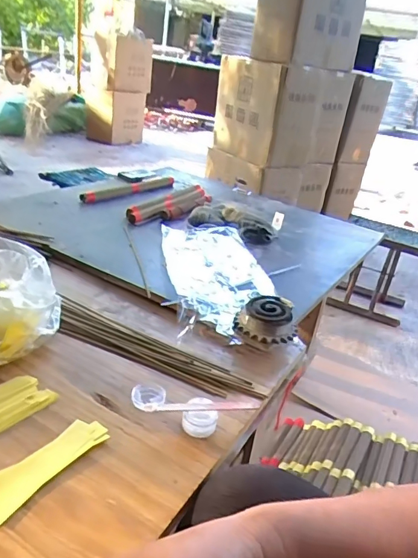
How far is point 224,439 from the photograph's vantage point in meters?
0.475

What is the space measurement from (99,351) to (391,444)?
650 mm

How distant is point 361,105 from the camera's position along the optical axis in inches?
83.66

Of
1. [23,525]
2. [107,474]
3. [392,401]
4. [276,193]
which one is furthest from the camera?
[276,193]

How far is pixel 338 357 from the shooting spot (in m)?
1.345

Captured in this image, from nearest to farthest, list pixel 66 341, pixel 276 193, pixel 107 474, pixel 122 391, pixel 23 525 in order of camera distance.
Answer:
pixel 23 525, pixel 107 474, pixel 122 391, pixel 66 341, pixel 276 193

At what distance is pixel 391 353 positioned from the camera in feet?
4.715

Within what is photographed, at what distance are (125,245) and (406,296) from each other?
137.6 cm

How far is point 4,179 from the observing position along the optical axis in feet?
8.384

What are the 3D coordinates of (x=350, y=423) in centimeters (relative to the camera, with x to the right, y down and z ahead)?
(30.0, 30.8, 95.9)

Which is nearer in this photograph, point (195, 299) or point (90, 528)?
point (90, 528)

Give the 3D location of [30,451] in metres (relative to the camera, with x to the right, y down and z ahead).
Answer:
(-0.167, 0.162, 0.423)

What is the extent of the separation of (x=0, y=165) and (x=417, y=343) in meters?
2.362

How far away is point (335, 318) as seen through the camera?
1605 millimetres

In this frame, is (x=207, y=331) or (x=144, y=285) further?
(x=144, y=285)

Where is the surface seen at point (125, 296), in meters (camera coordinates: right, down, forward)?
(-0.129, 0.027, 0.704)

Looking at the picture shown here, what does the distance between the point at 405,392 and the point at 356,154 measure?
135.4 cm

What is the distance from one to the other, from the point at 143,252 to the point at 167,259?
75 millimetres

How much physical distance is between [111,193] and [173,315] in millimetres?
547

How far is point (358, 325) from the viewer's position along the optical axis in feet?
5.138

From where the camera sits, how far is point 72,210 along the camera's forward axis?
0.963 metres

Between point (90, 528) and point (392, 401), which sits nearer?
point (90, 528)

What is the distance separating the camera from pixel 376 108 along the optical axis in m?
2.103
